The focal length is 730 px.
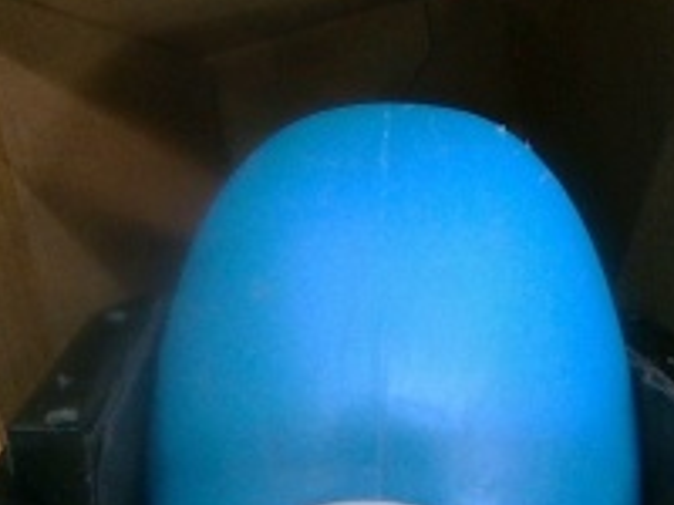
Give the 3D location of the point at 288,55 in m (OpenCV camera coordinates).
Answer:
(-0.015, -0.059, 0.226)

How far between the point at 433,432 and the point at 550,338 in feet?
0.06

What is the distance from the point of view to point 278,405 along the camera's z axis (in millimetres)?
73

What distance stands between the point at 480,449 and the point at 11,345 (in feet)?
0.19

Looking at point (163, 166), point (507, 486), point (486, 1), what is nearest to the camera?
point (507, 486)

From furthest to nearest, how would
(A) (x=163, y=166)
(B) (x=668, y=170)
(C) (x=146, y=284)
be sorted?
(A) (x=163, y=166)
(C) (x=146, y=284)
(B) (x=668, y=170)

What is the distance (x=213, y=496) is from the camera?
0.07 m

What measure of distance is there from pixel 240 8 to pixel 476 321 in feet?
0.37

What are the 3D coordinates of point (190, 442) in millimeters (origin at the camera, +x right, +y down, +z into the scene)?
(-16, 20, 77)

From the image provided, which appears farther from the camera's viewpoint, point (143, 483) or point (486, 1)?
point (486, 1)

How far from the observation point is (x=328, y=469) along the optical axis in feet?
0.23

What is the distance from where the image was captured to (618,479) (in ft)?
0.25

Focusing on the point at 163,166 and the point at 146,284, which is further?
the point at 163,166

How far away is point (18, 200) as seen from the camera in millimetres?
100

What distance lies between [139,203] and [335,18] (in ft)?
0.32

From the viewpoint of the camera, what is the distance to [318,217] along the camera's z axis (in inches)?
3.22

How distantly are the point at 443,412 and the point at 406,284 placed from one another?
0.01 m

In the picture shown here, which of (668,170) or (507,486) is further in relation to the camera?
(668,170)

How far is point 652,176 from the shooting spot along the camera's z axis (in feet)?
0.39

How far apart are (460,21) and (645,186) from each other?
0.12 meters

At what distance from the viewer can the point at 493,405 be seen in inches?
2.85

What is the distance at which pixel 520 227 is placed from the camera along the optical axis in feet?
0.27

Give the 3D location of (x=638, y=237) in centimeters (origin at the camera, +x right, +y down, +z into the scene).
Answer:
(5.2, -0.2, 12.9)
